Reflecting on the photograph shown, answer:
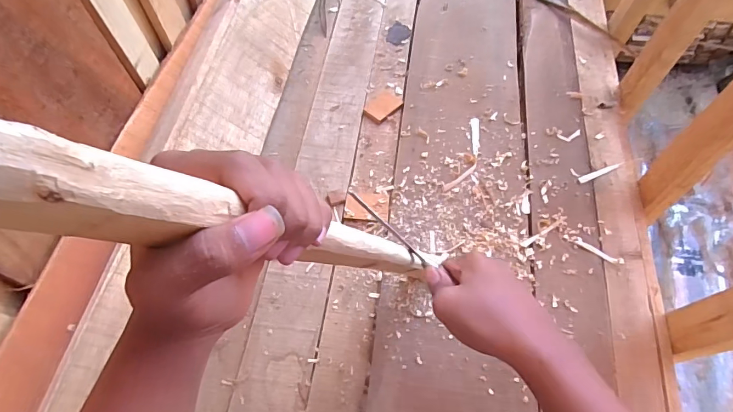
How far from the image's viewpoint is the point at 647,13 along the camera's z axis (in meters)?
0.756

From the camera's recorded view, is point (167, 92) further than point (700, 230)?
No

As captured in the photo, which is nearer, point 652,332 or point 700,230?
point 652,332

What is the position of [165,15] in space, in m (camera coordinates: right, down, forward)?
(-0.289, -0.275, 0.609)

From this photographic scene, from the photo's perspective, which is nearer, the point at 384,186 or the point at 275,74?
the point at 384,186

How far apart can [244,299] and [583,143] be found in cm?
60.7

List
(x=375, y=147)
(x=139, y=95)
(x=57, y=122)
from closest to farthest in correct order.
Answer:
(x=57, y=122) → (x=139, y=95) → (x=375, y=147)

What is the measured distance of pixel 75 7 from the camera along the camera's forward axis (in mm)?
448

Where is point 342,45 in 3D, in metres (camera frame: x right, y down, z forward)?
(-0.045, -0.297, 0.780)

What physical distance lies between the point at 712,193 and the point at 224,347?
1199 millimetres

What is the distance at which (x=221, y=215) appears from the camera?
0.595ft

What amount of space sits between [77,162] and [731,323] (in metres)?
0.580

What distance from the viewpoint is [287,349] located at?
0.515 metres

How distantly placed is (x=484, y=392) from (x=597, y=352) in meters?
0.149

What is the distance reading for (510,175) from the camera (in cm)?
63.5

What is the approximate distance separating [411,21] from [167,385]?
0.766 metres

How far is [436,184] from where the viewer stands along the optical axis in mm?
624

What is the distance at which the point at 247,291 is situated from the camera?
24.1cm

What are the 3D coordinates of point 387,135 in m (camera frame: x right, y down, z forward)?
(0.034, -0.113, 0.677)

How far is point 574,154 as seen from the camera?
0.653 metres

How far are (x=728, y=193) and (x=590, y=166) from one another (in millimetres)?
715

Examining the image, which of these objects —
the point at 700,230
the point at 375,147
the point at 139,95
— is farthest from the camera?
the point at 700,230

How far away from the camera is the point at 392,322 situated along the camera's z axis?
0.526 m
